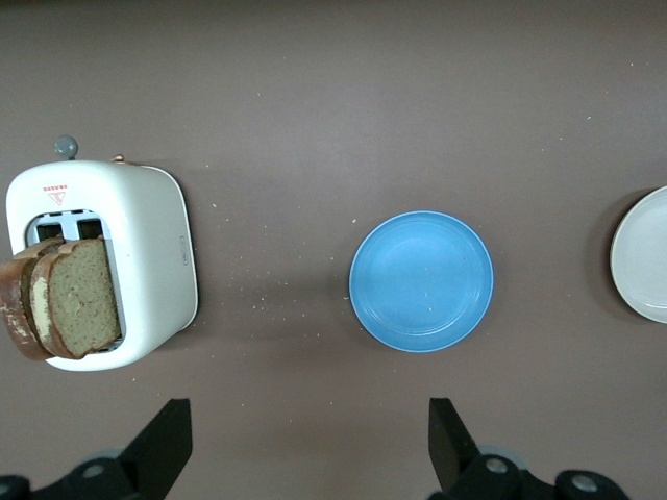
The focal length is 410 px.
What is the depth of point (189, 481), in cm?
62.2
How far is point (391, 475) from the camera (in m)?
0.621
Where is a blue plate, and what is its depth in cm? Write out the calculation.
Location: (422, 270)
Edge pixels: (349, 281), (492, 281)
Size in the image = 492 − 349 = 143 px
True size ≈ 19.8 cm
Distance = focal length × true size / size in the image = 410 × 19.8 / 143 = 56.8 cm
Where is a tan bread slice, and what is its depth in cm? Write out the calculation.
Location: (75, 311)
Edge pixels: (62, 245), (83, 355)
Size in the image = √((83 − 62)² + (355 − 245)²) = 112 px
True size ≈ 10.5 cm
Distance = focal length × true size / size in the image = 410 × 10.5 / 112 = 38.4 cm
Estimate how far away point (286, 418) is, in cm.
60.8
